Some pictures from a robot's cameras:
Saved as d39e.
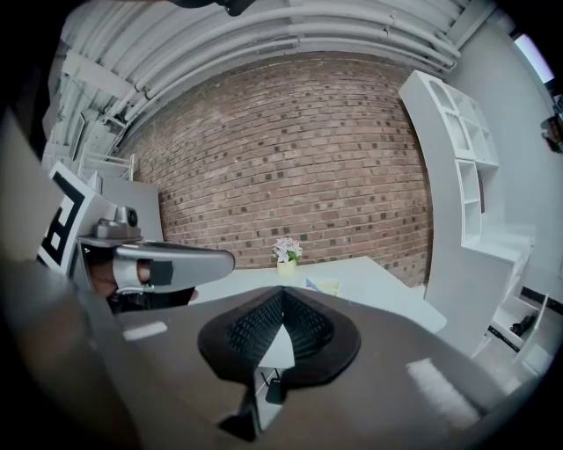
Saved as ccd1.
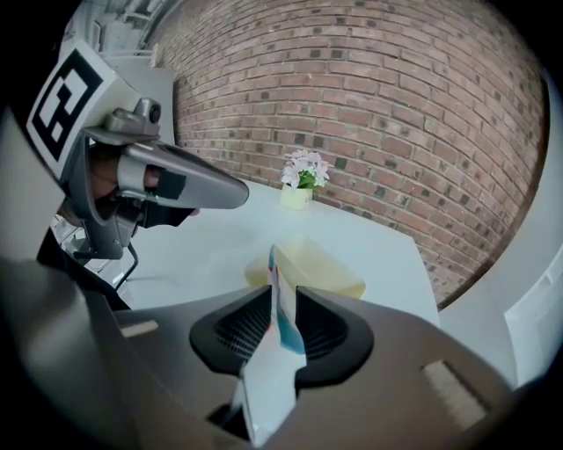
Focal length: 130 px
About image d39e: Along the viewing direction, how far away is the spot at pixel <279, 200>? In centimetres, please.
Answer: 81cm
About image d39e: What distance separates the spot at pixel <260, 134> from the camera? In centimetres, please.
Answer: 78cm
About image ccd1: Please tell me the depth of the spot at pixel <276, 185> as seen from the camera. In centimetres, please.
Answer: 63cm
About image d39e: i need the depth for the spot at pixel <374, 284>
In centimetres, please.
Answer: 45cm
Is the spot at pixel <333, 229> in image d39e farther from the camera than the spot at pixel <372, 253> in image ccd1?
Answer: yes
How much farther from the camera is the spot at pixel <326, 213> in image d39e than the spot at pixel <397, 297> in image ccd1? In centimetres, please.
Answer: 57cm
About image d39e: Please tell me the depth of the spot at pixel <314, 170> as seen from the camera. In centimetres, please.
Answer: 76cm
